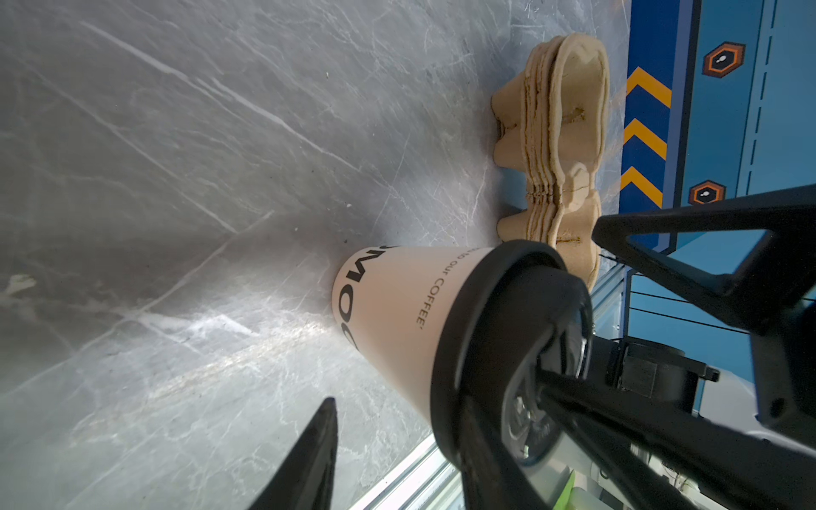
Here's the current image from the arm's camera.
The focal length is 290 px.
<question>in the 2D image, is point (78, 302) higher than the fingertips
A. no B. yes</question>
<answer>B. yes</answer>
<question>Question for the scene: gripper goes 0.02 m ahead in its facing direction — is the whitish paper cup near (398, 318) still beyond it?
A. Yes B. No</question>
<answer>A. Yes</answer>
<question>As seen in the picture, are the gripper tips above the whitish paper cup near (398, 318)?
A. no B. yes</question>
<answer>A. no</answer>
